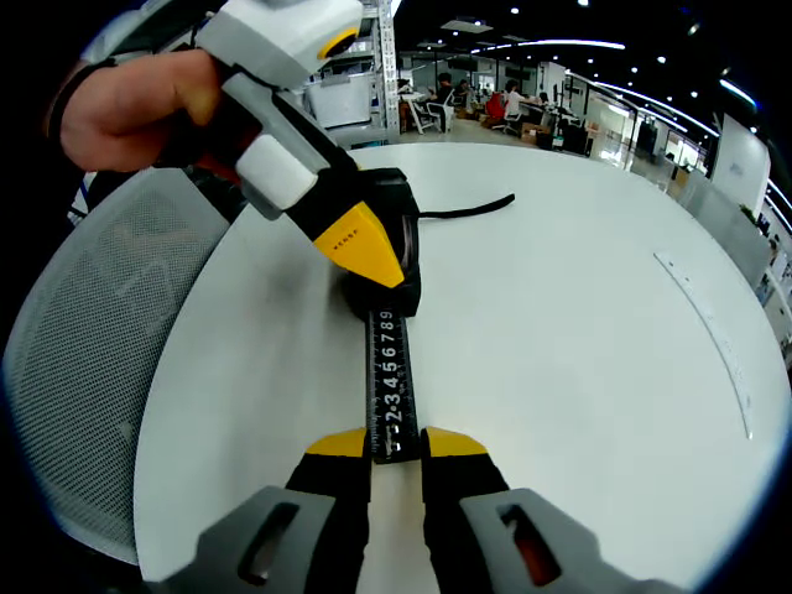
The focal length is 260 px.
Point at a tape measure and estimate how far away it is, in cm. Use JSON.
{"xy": [394, 432], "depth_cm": 10.9}
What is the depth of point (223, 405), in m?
0.137
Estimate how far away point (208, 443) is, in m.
0.117
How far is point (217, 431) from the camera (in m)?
0.124
